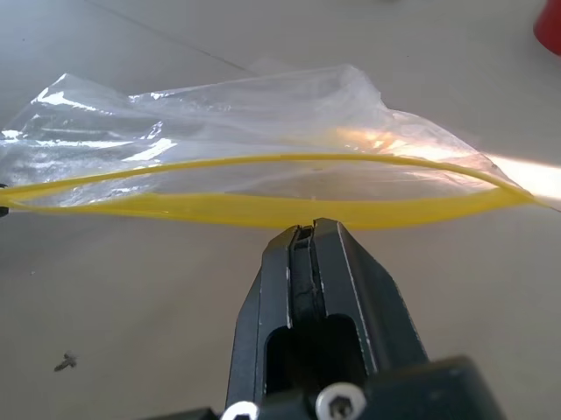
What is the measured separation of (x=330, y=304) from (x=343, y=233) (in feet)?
0.065

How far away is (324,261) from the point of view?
71mm

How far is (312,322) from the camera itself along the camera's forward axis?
6.2 centimetres

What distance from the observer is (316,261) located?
72 millimetres

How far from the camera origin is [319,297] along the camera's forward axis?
65 mm

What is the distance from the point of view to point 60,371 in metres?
0.133

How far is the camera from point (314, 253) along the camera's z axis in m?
0.074

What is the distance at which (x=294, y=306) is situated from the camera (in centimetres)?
6.6

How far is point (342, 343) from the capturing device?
0.061 m

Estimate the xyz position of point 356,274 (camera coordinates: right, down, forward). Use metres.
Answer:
(0.015, 0.013, 0.066)

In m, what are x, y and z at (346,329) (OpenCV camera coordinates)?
(0.012, 0.021, 0.060)

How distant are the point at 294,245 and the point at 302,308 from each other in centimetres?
1.9

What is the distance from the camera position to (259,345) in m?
0.061

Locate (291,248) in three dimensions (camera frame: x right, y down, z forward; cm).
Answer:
(0.4, 0.9, 8.0)
